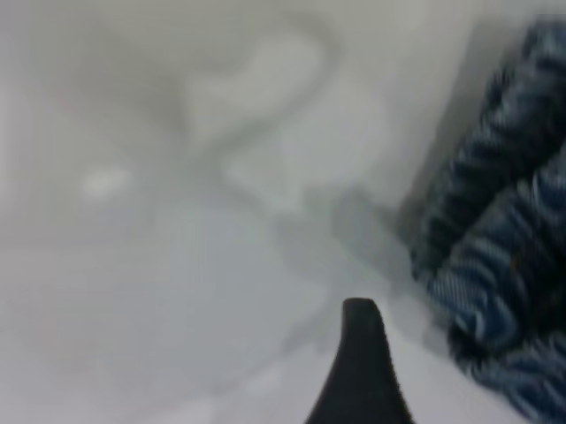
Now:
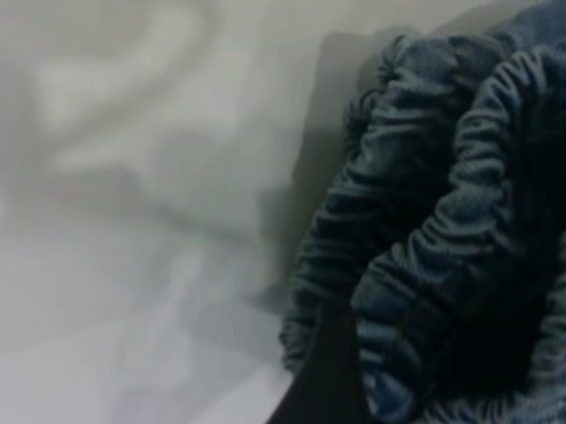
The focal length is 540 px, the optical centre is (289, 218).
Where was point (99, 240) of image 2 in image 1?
[292, 141]
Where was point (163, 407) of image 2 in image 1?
[311, 285]
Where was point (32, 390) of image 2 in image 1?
[229, 239]
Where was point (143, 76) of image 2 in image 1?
[345, 25]
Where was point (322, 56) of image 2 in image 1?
[479, 33]
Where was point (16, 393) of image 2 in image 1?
[218, 238]
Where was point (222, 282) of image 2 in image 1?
[371, 198]
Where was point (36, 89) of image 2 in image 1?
[275, 22]
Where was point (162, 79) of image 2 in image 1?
[357, 30]
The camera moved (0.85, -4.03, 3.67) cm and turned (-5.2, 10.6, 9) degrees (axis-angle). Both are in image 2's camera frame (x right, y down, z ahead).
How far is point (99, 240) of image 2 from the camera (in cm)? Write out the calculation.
In image 1: (292, 141)
Lens distortion: small
Corrected for the turn = (292, 141) rotated by (5.2, -10.6, -9) degrees = (174, 97)
Parallax in y = 97 - 240 = -143 px
Pixels from centre = 97 - 218 = -121 px
Depth = (focal length * move down - pixels from centre * move ahead) / parallax = (540 * (-4.03) - (-121) * 3.67) / (-143) = (-2176.2 - (-444.07)) / (-143) = -1732.13 / (-143) = 12.1 cm
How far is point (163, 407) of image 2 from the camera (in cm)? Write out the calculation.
In image 1: (311, 285)
Lens distortion: small
Corrected for the turn = (311, 285) rotated by (5.2, -10.6, -9) degrees = (218, 240)
Parallax in y = 240 - 407 = -167 px
Pixels from centre = 240 - 218 = 22 px
Depth = (focal length * move down - pixels from centre * move ahead) / parallax = (540 * (-4.03) - 22 * 3.67) / (-167) = (-2176.2 - 80.74) / (-167) = -2256.94 / (-167) = 13.5 cm
